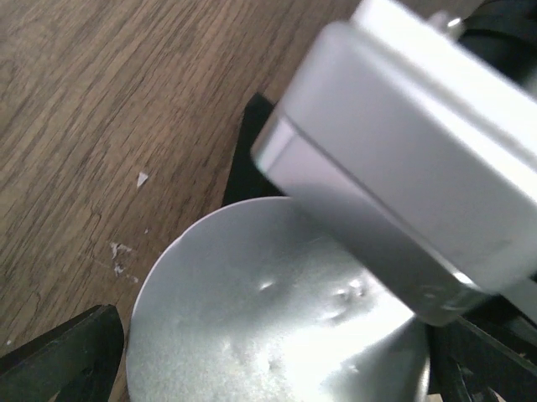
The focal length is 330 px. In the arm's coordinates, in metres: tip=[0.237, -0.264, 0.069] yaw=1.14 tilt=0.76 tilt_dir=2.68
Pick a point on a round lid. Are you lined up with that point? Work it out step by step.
Round lid: pixel (256, 310)
Where the gripper would land if it went straight down: (274, 323)
Gap right in the picture ~ -0.005 m
Gap up in the picture ~ 0.004 m
Picture right, in the arm's axes = (cos(yaw), sin(yaw)) = (cos(1.14), sin(1.14)) = (0.418, 0.909)
Picture up, in the arm's axes = (-sin(yaw), cos(yaw)) = (-0.909, 0.418)
Move = gap right * picture right + gap up * picture up = -0.005 * (0.418, 0.909) + 0.004 * (-0.909, 0.418) = (-0.006, -0.003) m
Target = tip + move = (0.237, -0.264) + (-0.006, -0.003) = (0.231, -0.267) m
Length of the move = sqrt((-0.006)**2 + (-0.003)**2) = 0.007 m
Lined up (within 0.02 m)? 0.007 < 0.02, so yes
